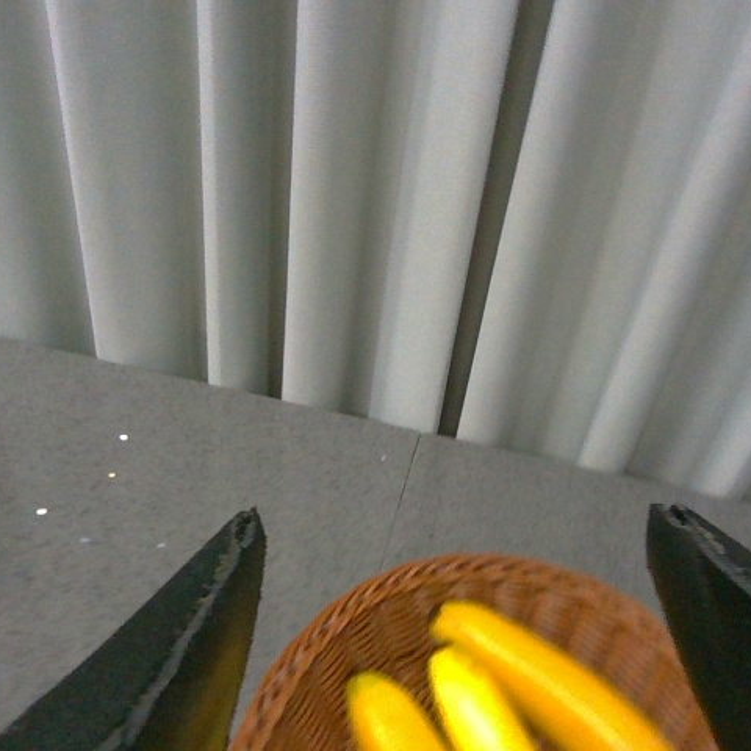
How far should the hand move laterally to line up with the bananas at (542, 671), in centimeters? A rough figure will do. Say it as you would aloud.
Right: eight centimetres

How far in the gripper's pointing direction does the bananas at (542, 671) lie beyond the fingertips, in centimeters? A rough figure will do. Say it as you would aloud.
Fourteen centimetres

